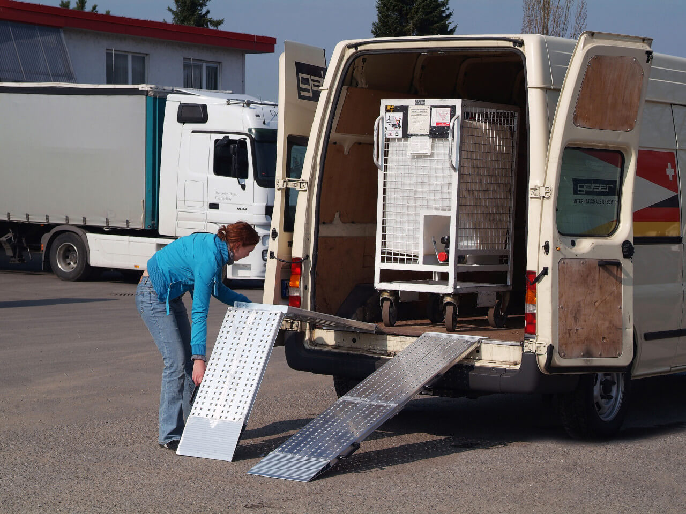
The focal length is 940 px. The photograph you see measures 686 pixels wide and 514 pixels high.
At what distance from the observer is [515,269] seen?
333 inches

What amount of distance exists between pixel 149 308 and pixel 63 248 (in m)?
11.8

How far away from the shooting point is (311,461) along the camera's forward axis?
18.3 ft

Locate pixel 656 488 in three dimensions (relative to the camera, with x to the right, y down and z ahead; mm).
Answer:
(1840, 1359, 5504)

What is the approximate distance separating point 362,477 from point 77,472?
171 centimetres

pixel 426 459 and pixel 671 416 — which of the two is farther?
pixel 671 416

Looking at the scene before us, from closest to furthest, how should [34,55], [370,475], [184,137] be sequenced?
[370,475] < [184,137] < [34,55]

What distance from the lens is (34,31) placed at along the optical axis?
24766 mm

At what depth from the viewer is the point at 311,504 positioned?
5.09 meters

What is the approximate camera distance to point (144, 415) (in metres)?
7.16

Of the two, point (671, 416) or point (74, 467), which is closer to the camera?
point (74, 467)

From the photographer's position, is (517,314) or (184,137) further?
(184,137)

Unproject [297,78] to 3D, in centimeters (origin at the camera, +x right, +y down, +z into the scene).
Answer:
(-35, -135, 711)

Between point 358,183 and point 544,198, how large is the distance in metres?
2.22

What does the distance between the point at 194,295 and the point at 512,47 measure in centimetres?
263

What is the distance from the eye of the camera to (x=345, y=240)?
771 centimetres

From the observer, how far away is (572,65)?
5.85 m

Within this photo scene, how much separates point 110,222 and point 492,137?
10554mm

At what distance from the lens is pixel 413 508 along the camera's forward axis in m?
5.03

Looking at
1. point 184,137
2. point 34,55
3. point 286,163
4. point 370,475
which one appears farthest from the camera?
point 34,55

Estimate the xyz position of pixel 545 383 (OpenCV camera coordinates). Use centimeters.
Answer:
(129, 80, 596)

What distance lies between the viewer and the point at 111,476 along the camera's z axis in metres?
5.54

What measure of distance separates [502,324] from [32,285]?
38.2 ft
